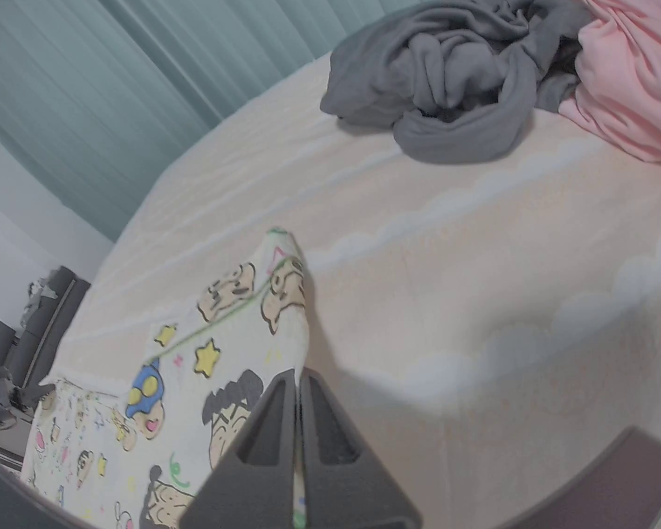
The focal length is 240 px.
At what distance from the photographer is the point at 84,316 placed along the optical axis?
362 mm

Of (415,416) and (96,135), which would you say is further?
(96,135)

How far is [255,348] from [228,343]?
23 mm

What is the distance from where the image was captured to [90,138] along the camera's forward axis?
3.203 feet

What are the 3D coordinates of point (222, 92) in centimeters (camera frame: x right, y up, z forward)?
(-54.2, 90.5, 99.3)

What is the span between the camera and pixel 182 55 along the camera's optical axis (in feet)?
2.608

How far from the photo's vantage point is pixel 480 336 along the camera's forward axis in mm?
83

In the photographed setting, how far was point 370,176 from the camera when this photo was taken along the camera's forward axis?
165 millimetres

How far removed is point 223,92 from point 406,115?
1.318 m

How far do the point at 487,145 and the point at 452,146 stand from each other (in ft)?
0.063

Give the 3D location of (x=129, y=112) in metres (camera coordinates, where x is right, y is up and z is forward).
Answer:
(-1.163, 0.900, 0.940)

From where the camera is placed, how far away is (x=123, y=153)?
1130mm

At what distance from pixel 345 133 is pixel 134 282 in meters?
0.355

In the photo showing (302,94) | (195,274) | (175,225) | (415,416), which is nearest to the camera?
(415,416)

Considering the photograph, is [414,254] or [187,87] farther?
[187,87]

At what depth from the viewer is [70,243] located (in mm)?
1264

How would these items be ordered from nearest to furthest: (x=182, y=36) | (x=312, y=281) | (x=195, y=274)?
(x=312, y=281), (x=195, y=274), (x=182, y=36)

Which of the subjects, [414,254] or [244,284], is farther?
[244,284]

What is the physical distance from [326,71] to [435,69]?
492mm

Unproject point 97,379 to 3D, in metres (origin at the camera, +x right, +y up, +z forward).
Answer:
(-0.269, -0.146, 0.190)

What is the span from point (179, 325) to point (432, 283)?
0.168m

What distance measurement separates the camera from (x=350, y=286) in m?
0.123

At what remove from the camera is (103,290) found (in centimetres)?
37.4
